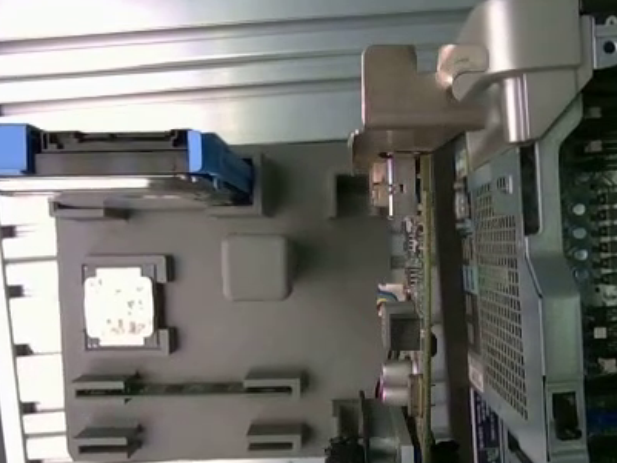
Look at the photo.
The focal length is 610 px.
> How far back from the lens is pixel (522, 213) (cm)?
24.8 cm or so.
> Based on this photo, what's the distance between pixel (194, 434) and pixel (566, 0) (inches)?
Roughly 13.2 in in a straight line.
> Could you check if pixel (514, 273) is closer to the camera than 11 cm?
no
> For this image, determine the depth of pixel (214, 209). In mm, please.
I'd estimate 371 mm.
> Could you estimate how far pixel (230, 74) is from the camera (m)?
The depth is 0.415 m.
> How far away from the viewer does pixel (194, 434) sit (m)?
Around 0.405 m.
